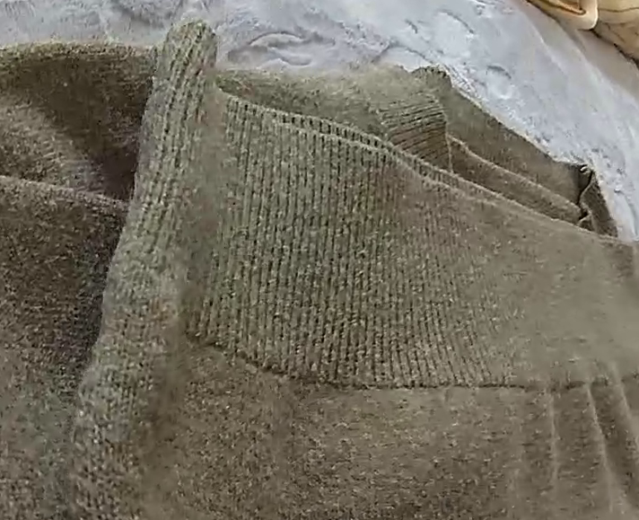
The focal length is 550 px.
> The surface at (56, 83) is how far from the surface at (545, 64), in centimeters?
About 30.9 cm
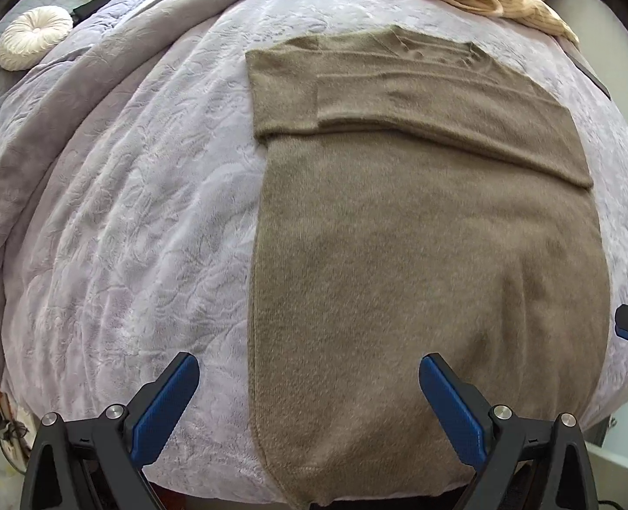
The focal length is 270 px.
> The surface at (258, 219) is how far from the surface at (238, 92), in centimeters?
About 18.0 cm
